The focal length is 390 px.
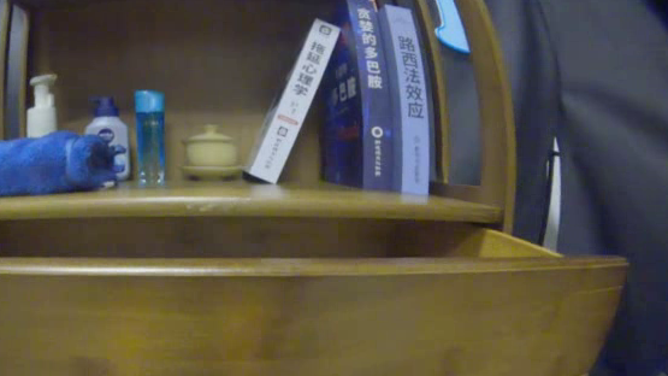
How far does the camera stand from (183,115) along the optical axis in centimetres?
56.3

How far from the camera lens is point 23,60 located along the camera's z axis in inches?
17.78

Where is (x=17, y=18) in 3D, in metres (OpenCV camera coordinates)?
(-0.445, -0.359, 0.435)

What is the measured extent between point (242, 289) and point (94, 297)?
0.056 metres

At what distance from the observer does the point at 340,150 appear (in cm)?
51.5

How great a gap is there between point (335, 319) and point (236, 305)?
0.133 feet

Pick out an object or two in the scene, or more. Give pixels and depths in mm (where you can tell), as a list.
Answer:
- rolled blue towel [21,165]: 248 mm
- drawer [189,336]: 128 mm
- countertop [189,205]: 246 mm
- small white bottle [106,133]
- small lidded jar [211,148]: 475 mm
- white book [291,103]: 451 mm

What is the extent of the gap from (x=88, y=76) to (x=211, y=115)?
0.209 metres

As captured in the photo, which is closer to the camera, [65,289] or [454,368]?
[65,289]

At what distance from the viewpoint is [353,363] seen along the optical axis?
0.498 ft

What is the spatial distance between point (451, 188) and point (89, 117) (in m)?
0.511

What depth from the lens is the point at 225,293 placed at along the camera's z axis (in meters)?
0.134

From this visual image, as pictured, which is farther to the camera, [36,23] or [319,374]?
[36,23]

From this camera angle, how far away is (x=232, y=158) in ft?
1.631

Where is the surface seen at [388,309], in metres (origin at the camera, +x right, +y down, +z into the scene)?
(0.025, 0.055, 0.157)

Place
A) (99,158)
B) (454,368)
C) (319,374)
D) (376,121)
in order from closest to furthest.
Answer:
(319,374) → (454,368) → (99,158) → (376,121)

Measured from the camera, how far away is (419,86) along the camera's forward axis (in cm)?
42.2

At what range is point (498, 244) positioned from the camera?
30.0cm
